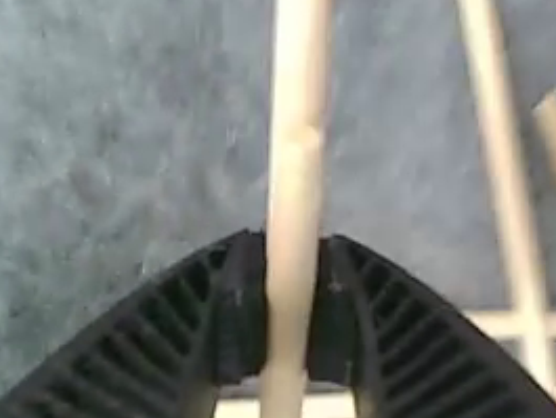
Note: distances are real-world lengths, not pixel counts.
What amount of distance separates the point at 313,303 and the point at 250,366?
13mm

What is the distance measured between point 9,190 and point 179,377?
0.439ft

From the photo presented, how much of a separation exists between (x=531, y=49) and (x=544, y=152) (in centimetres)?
2.3

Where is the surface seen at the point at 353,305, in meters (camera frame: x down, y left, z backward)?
(0.012, -0.009, -0.120)

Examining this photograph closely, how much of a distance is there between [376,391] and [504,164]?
118 mm

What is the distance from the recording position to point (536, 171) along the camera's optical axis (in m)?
0.212

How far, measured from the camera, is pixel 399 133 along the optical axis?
0.703ft

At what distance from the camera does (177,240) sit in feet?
0.739

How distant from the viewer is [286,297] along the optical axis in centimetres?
13.0

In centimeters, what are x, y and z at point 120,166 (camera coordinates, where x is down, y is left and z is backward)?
(-1.0, 3.6, -22.4)

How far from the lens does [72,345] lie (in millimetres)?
108

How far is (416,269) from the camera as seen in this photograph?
8.64 inches

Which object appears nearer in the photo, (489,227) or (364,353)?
(364,353)

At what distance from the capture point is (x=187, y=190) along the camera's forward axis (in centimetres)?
22.3

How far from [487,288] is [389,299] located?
0.102 metres

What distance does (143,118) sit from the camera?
0.726 ft

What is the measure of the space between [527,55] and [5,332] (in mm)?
137

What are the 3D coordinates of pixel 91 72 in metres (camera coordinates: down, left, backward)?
(-0.032, 0.043, -0.221)

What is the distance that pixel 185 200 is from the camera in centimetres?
22.3
